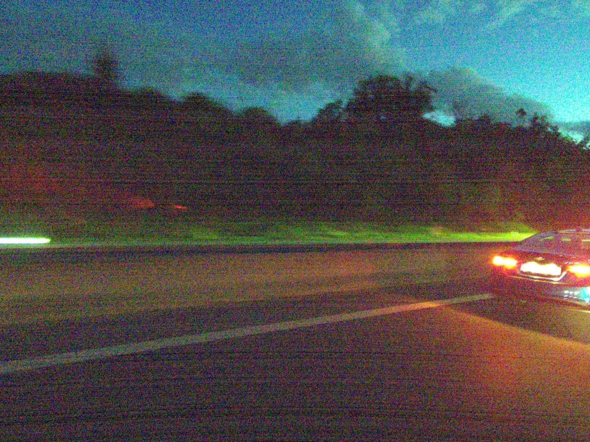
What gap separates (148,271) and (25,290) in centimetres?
161

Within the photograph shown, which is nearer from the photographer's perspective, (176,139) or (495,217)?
(176,139)

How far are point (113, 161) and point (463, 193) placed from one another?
138ft

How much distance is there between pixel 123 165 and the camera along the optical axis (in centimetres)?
3161

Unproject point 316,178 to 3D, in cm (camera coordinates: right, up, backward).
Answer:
(210, 403, -3599)

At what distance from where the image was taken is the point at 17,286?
16.3 ft

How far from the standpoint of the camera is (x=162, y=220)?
88.8 ft

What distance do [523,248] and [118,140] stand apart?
37.3 m

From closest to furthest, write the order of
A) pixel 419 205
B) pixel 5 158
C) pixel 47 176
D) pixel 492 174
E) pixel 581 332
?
pixel 581 332 → pixel 47 176 → pixel 5 158 → pixel 419 205 → pixel 492 174

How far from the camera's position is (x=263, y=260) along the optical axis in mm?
7014

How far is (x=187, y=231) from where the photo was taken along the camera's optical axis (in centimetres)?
2668

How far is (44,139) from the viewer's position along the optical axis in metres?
31.1

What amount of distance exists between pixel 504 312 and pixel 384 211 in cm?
3884

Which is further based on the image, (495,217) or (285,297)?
(495,217)

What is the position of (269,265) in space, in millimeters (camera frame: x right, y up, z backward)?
(-493, -818, -6985)

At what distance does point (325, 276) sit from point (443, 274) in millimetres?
3384

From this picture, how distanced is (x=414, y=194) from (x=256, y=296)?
143 feet

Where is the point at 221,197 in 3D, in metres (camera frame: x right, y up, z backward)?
(-6.32, 1.92, -30.83)

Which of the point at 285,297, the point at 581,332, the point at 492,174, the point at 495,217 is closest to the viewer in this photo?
the point at 581,332

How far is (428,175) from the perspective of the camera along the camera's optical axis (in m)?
46.9

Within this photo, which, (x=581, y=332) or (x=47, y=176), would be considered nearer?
(x=581, y=332)

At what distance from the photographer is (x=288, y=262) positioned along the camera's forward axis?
7.25 m

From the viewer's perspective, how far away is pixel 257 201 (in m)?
33.8
